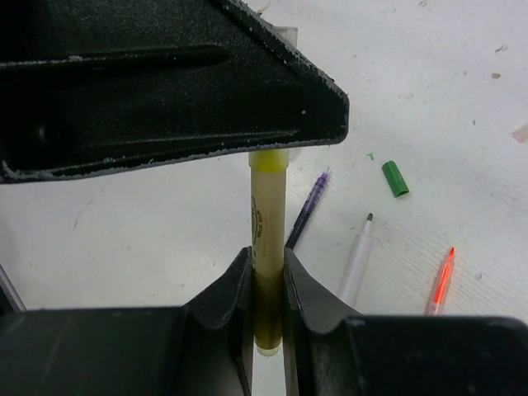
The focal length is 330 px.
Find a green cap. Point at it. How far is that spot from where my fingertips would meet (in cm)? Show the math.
Where the fingertips would meet: pixel (267, 242), depth ≈ 14.9 cm
Green cap: pixel (395, 178), depth ≈ 27.6 cm
Forward = object depth - fingertip depth = 27.6 - 14.9 = 12.7 cm
Right of the fingertips ≈ 10.8 cm
Down from the fingertips ≈ -3.9 cm
Total distance = √(forward² + right² + down²) = √(12.7² + 10.8² + (-3.9)²) = 17.1 cm
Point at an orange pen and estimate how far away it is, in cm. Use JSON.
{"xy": [439, 281], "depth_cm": 24.9}
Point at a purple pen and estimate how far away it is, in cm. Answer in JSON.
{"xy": [307, 207], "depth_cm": 29.8}
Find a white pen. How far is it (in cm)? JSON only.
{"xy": [356, 252], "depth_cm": 27.4}
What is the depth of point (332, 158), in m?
0.31
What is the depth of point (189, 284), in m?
0.33
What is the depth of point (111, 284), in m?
0.36
